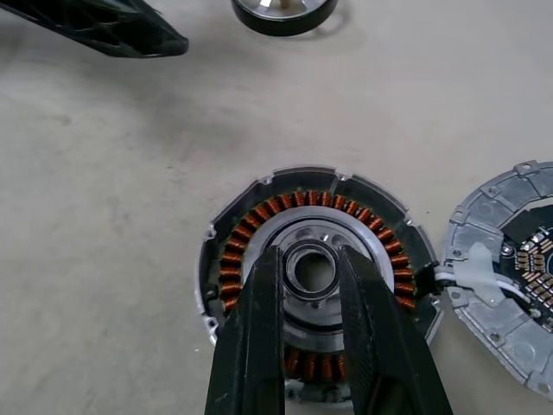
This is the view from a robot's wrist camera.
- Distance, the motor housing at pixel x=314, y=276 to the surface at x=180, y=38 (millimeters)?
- approximately 106 millimeters
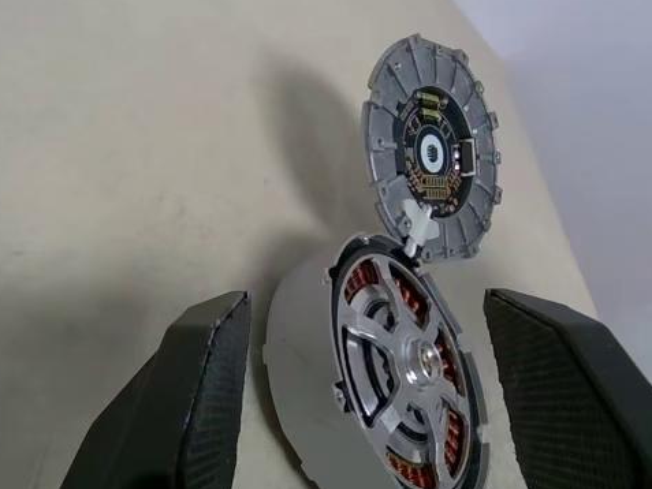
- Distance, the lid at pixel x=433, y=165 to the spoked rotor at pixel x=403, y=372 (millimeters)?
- approximately 93 millimeters
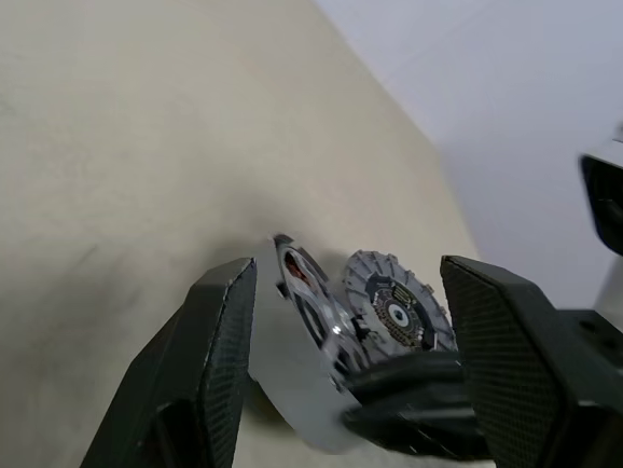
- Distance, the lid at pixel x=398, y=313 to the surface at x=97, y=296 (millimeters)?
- approximately 132 millimeters
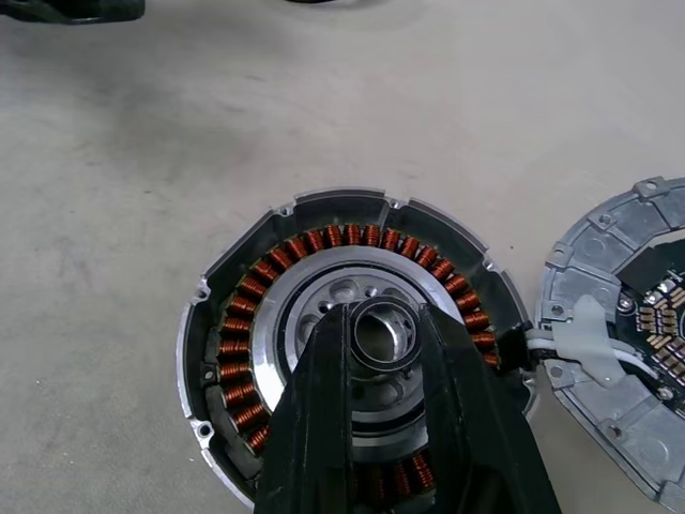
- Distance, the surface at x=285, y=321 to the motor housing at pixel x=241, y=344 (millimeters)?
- approximately 16 millimeters
